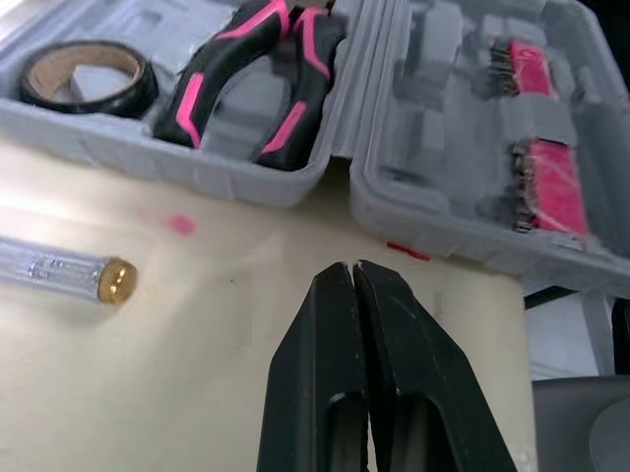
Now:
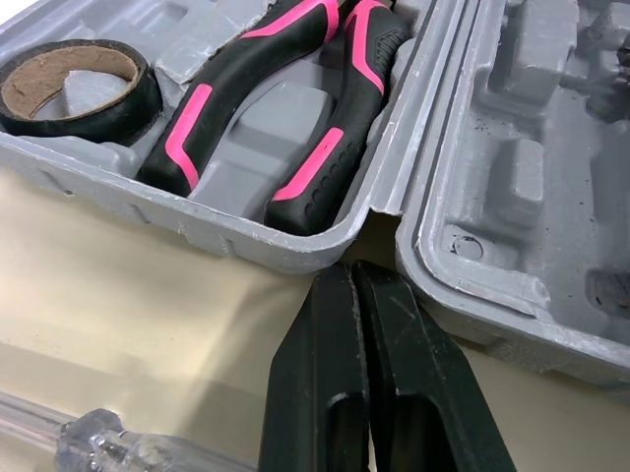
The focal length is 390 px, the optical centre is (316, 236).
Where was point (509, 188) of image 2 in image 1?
[422, 143]
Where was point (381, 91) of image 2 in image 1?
[328, 77]
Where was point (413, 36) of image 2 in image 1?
[347, 36]
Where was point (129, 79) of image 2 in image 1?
[130, 71]
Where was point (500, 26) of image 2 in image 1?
[409, 29]
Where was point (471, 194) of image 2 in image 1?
[395, 149]
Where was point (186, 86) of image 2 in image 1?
[179, 75]
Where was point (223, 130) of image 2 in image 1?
[211, 108]
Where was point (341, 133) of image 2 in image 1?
[304, 104]
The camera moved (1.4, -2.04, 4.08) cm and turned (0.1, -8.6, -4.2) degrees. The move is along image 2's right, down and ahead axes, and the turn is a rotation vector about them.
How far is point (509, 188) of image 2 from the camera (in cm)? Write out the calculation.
Same point in image 1: (422, 143)
Lens distortion: small
With the camera's turn undone = (422, 143) rotated by (-0.1, 8.6, 4.2) degrees = (495, 149)
Disparity in y = 149 - 188 = -39 px
Pixels from centre = 149 - 236 = -87 px
Depth = (focal length * move down - pixels from centre * move ahead) / disparity = (390 * (-2.04) - (-87) * 4.08) / (-39) = (-795.6 - (-354.96)) / (-39) = -440.64 / (-39) = 11.3 cm
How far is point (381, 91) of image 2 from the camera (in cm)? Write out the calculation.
Same point in image 1: (328, 77)
Lens distortion: small
With the camera's turn undone = (328, 77) rotated by (-0.1, 8.6, 4.2) degrees = (399, 78)
Disparity in x = 399 - 381 = 18 px
Pixels from centre = 399 - 316 = 83 px
Depth = (focal length * move right - pixels from centre * move ahead) / disparity = (390 * 1.4 - 83 * 4.08) / 18 = (546 - 338.64) / 18 = 207.36 / 18 = 11.5 cm
